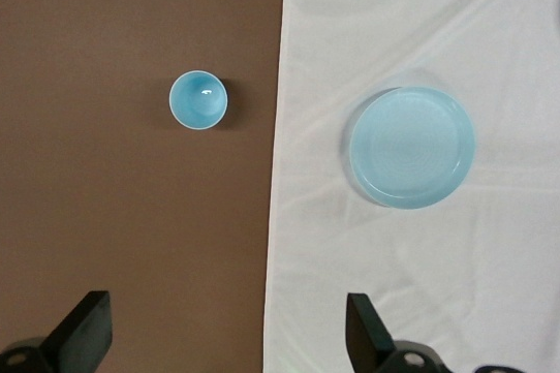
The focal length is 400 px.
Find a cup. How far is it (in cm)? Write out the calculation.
Location: (197, 100)
Endpoints: (198, 70), (198, 129)
Apparent size = 129 − 70 = 59 px
Actual size ≈ 8.2 cm
Distance from the camera = focal length × actual size ÷ apparent size = 400 × 8.2 ÷ 59 = 55.6 cm
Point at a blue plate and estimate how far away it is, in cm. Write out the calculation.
Location: (411, 148)
Endpoints: (346, 148), (474, 148)
Apparent size = 474 − 346 = 128 px
Actual size ≈ 19.1 cm
Distance from the camera = focal length × actual size ÷ apparent size = 400 × 19.1 ÷ 128 = 59.7 cm
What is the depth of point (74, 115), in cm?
61.7
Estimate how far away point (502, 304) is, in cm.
65.1
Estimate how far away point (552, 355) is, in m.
0.664
